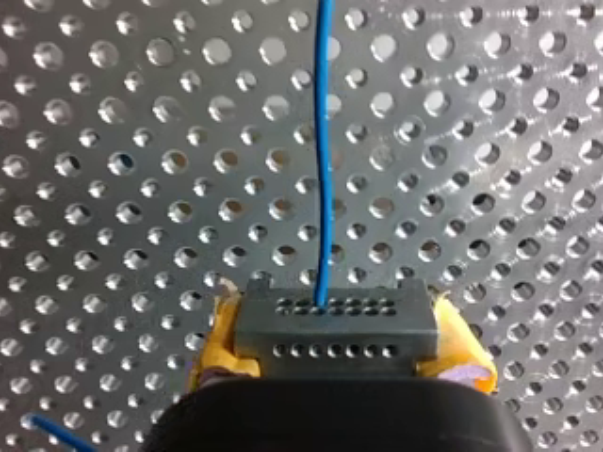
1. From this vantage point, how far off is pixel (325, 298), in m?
0.133m
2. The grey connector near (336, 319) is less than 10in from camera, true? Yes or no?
yes
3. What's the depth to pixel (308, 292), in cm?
13.7cm
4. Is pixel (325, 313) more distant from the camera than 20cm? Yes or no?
no
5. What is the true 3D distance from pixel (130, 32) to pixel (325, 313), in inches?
5.3in
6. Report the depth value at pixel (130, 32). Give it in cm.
20.6cm
